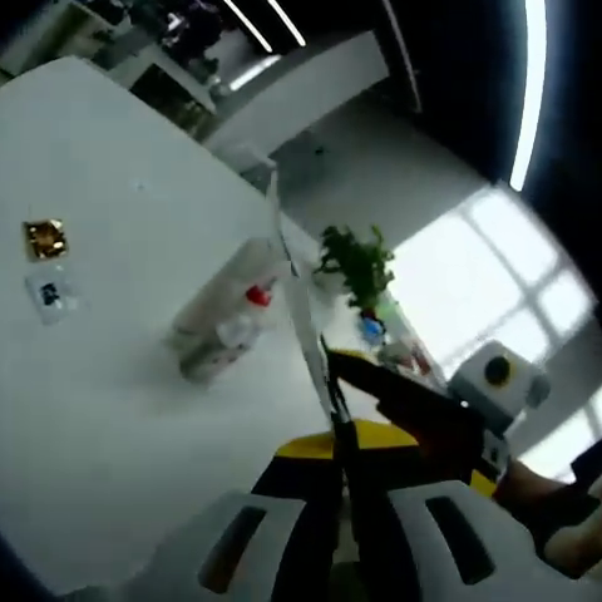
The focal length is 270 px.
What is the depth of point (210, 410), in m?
0.288
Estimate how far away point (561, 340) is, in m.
1.869
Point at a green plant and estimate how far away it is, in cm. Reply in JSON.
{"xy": [351, 257], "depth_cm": 103.6}
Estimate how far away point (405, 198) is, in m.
2.698
